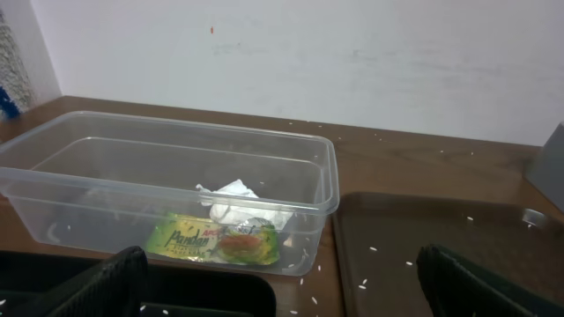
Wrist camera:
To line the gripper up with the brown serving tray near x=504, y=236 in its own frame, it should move 0.274m right and 0.169m down.
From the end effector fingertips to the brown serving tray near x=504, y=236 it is 0.380m.
